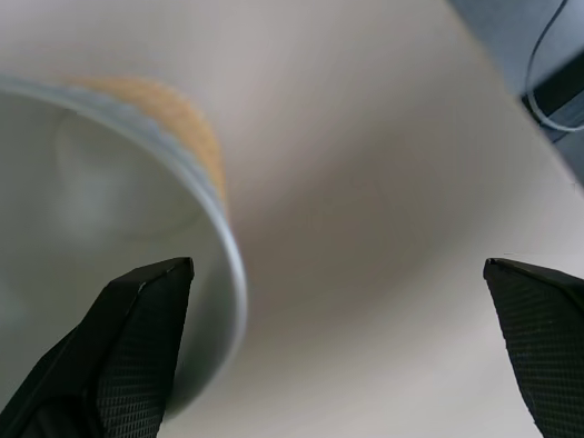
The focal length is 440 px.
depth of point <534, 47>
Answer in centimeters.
90 cm.
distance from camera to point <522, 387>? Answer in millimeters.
86 mm.
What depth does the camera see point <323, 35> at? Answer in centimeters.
18 cm.
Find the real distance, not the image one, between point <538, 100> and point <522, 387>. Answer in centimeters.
100 cm.
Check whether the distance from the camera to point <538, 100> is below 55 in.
Yes.
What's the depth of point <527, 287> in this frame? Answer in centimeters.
8 cm.
